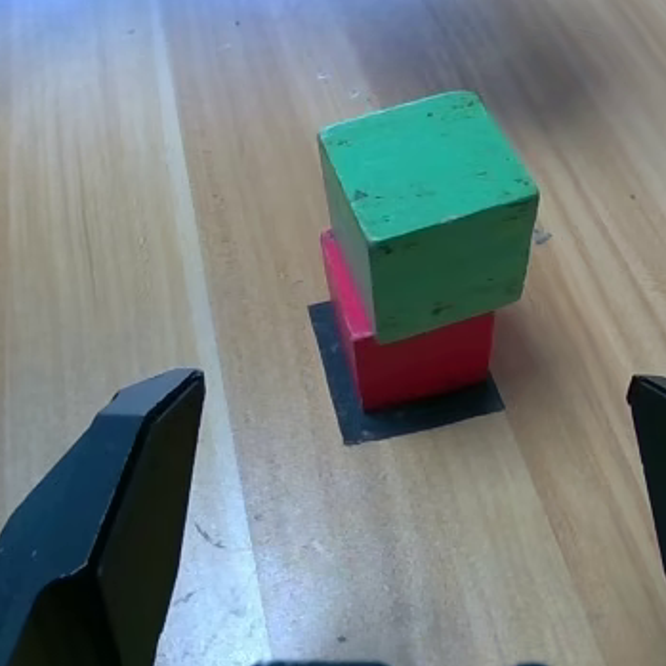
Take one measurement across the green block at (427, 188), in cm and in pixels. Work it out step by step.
Physical span ~ 5.5 cm
Edges: (401, 105), (469, 316)
Apparent span = sqrt((469 - 401)**2 + (316 - 105)**2) = 222 px
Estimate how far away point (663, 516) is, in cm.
11.7
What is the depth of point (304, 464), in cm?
22.2
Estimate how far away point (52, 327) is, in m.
0.26
